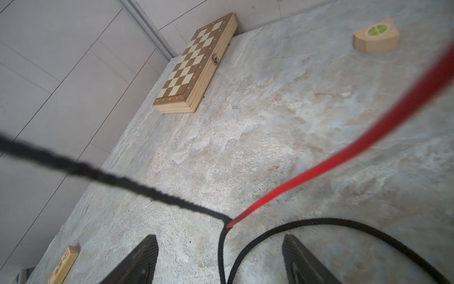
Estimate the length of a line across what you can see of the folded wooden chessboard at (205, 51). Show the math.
Real span: about 25.4 cm
Edges: (170, 113), (227, 14)
Span in the image = sqrt((227 - 170)^2 + (113 - 14)^2) = 114 px
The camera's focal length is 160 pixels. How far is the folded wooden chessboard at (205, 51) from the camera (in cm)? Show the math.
Distance = focal length * real span / span in the image = 160 * 25.4 / 114 = 35.6 cm
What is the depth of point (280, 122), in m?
0.200
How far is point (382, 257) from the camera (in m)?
0.108
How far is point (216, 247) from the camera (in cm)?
17.2
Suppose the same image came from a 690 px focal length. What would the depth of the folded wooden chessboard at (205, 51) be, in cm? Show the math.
Distance = focal length * real span / span in the image = 690 * 25.4 / 114 = 153.7 cm
